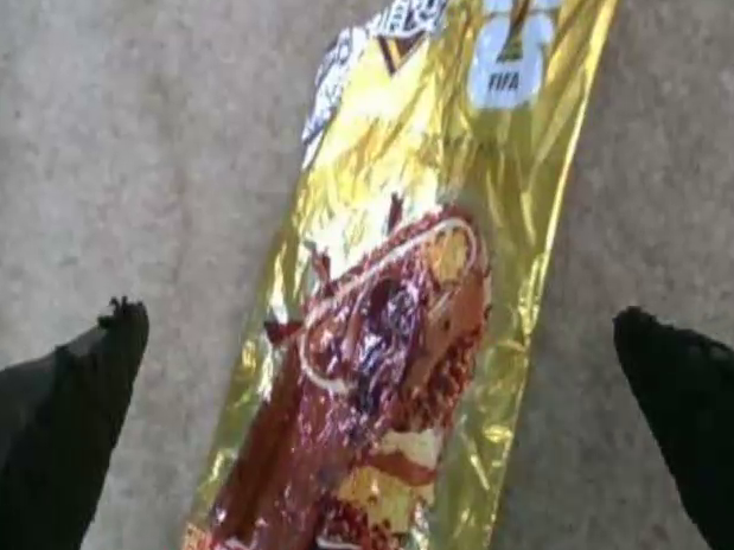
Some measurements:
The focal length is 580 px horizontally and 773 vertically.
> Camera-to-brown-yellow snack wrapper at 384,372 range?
About 12.7 cm.
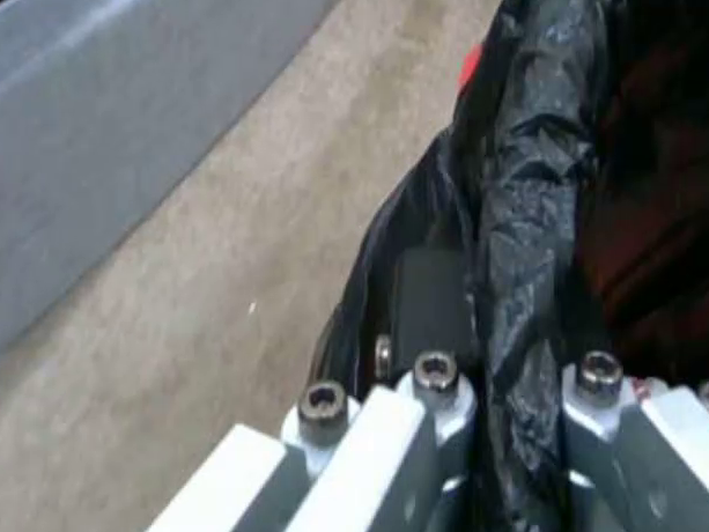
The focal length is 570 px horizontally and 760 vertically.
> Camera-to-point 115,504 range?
About 43.9 cm.
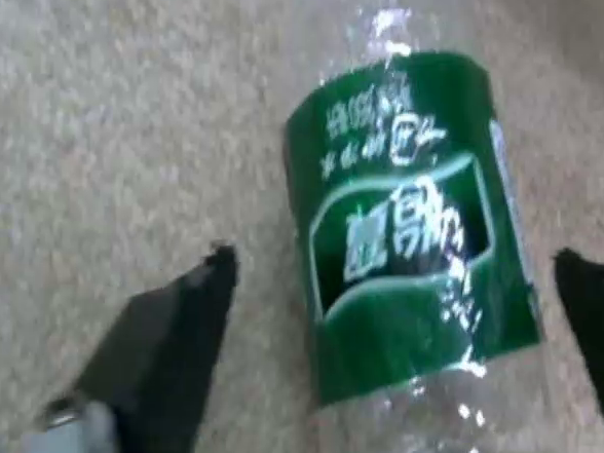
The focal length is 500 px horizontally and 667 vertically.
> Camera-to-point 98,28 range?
About 15.7 cm.
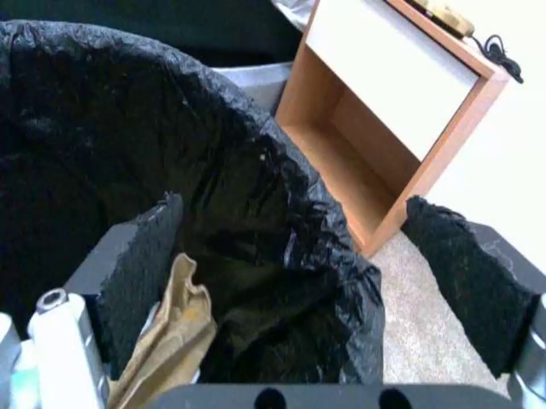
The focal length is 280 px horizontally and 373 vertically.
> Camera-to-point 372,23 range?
About 57.8 cm.
